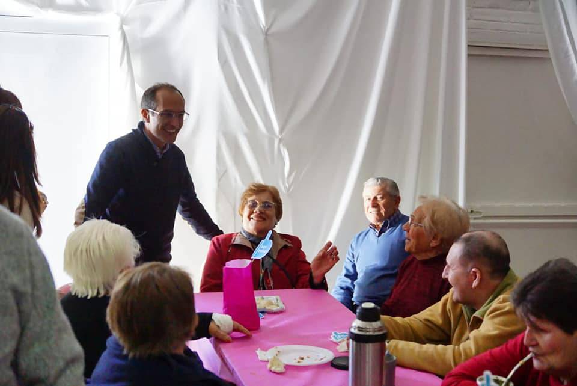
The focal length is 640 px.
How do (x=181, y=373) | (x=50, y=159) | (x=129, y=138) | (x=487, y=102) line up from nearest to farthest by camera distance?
1. (x=181, y=373)
2. (x=129, y=138)
3. (x=50, y=159)
4. (x=487, y=102)

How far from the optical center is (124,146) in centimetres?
308

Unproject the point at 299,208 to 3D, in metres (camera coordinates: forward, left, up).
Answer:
(4.02, -0.07, -0.10)

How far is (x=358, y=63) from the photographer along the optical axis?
4066 mm

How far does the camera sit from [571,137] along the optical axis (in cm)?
469

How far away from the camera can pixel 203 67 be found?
377 centimetres

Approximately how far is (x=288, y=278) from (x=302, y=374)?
135cm

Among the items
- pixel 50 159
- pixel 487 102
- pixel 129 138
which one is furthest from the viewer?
pixel 487 102

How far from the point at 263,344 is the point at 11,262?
1250 millimetres

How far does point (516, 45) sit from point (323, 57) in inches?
57.7

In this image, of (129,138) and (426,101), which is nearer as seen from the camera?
(129,138)

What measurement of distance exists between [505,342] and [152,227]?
184 cm

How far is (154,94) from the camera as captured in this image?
123 inches

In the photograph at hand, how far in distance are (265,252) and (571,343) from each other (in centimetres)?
130

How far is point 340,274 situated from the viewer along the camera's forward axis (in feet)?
13.1

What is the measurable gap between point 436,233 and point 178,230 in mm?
1652

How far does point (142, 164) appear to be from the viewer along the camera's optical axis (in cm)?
309

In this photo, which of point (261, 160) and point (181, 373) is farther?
point (261, 160)

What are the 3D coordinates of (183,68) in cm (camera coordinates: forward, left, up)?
(376, 62, 72)

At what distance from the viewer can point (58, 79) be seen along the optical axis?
3709 millimetres

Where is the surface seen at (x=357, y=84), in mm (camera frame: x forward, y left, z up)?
(4082, -436, 688)

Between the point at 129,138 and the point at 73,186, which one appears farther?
the point at 73,186

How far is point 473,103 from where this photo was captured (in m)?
4.50
